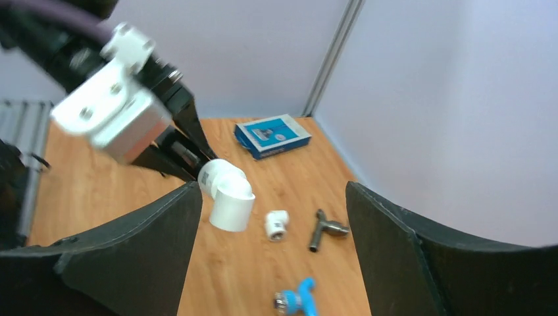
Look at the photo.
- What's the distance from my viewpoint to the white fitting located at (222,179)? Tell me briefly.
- The white fitting located at (222,179) sits 24.1 centimeters from the camera.
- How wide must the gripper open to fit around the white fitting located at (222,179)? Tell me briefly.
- The white fitting located at (222,179) has a width of 3.3 centimeters.
